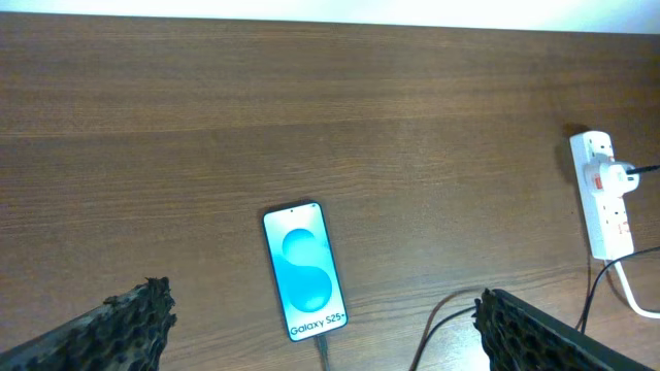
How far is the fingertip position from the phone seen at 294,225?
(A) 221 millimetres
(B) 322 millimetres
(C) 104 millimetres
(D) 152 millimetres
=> (B) 322 millimetres
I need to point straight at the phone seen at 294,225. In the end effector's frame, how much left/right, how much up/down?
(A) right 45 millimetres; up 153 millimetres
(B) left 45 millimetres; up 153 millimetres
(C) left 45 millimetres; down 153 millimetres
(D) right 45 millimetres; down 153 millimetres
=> (C) left 45 millimetres; down 153 millimetres
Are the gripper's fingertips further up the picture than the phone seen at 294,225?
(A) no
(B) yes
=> (A) no
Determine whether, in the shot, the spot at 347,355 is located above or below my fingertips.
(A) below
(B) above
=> (A) below
